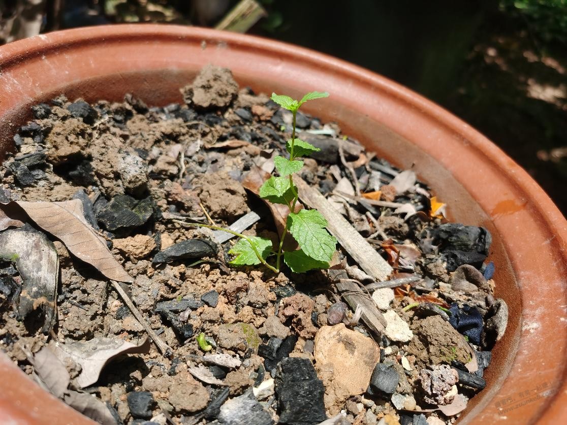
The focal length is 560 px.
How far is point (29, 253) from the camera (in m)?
0.219
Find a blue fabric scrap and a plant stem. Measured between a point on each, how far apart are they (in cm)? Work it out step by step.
Blue fabric scrap: pixel (467, 322), depth ≈ 24.3 cm
Plant stem: pixel (243, 237), depth ≈ 24.9 cm
Difference across the image ≈ 10.4 cm
Depth difference = 24.9 − 24.3 = 0.6 cm
Total distance = √(difference across the image² + depth difference²) = √(10.4² + 0.6²) = 10.4 cm
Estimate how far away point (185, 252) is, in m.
0.242
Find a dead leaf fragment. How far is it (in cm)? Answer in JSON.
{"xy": [76, 234], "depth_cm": 23.0}
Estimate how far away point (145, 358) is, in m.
0.221
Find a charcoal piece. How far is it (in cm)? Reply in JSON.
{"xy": [187, 250], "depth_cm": 24.3}
